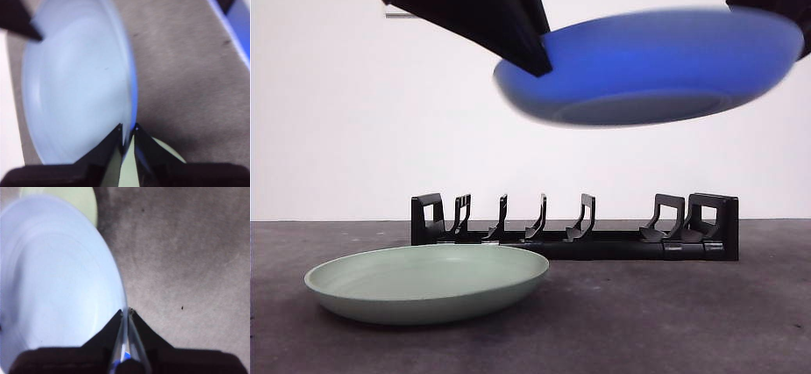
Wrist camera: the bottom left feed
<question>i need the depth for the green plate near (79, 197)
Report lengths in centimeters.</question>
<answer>Roughly 32.2 centimeters from the viewpoint.</answer>
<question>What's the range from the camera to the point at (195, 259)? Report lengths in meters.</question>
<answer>Depth: 0.260 meters.</answer>
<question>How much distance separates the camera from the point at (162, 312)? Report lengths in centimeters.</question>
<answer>Estimated at 29.6 centimeters.</answer>
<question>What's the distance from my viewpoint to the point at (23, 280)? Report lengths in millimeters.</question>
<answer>About 196 millimeters from the camera.</answer>
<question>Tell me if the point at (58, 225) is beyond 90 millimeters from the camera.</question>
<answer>Yes</answer>
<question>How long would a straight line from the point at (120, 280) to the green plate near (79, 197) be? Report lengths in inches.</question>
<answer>My estimate is 9.0 inches.</answer>
